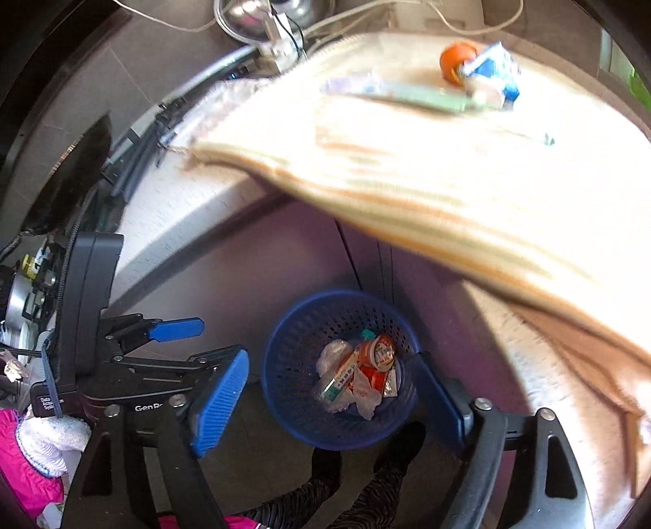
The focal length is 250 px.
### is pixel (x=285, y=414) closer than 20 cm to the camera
no

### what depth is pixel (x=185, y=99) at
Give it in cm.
30.8 cm

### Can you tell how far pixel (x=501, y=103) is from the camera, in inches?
4.9 in

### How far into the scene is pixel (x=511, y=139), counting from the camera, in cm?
11.0 cm

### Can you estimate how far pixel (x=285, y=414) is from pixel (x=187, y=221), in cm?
30.1 cm

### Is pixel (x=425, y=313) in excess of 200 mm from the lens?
yes

